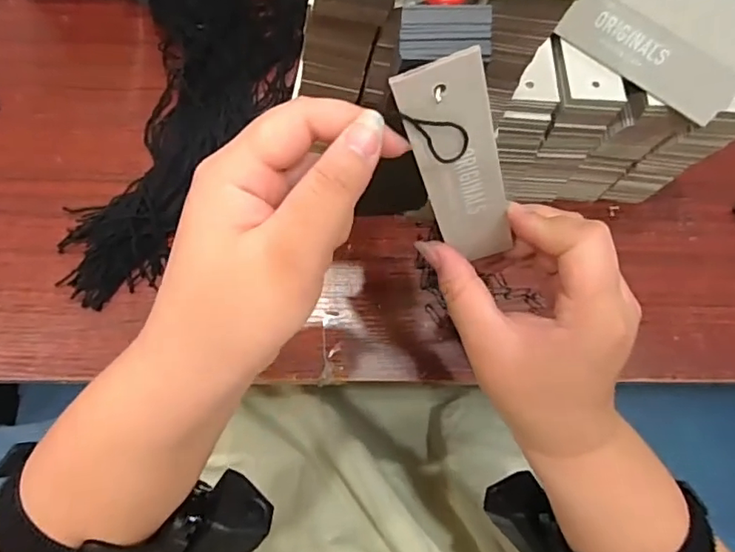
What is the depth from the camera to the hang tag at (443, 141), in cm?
23.4
